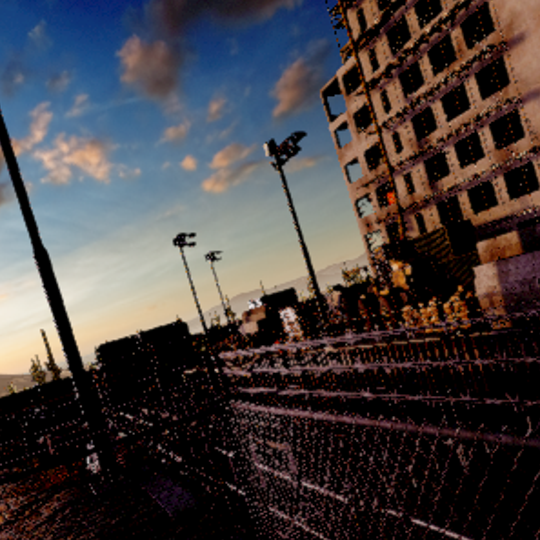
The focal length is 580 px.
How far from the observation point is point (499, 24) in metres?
46.6

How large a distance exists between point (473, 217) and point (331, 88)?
80.5ft

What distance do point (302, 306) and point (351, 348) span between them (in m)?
6.68

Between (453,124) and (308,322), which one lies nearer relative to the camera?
(308,322)

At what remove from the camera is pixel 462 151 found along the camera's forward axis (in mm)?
59085

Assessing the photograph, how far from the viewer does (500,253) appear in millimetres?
20674

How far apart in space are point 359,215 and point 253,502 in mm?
64381

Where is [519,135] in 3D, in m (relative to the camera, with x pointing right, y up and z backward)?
(19.57, 10.23, -50.96)

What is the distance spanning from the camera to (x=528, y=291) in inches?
755

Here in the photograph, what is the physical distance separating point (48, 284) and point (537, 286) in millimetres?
14410

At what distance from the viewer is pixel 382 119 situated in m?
60.3

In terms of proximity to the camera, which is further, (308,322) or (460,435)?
(308,322)

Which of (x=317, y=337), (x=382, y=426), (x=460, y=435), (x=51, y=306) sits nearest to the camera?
(x=460, y=435)

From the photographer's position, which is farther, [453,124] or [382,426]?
[453,124]

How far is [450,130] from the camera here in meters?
53.0

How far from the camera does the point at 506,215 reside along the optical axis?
49245 mm

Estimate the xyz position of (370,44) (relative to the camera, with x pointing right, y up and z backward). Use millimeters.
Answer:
(8983, 20623, -59632)

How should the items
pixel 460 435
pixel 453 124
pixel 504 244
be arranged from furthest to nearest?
1. pixel 453 124
2. pixel 504 244
3. pixel 460 435

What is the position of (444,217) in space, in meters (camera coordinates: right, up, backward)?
(15.79, 4.37, -57.01)

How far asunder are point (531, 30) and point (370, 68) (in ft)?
59.2

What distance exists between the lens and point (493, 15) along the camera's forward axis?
4709 cm

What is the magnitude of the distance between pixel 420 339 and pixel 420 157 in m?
36.1

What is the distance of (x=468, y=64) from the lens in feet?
160
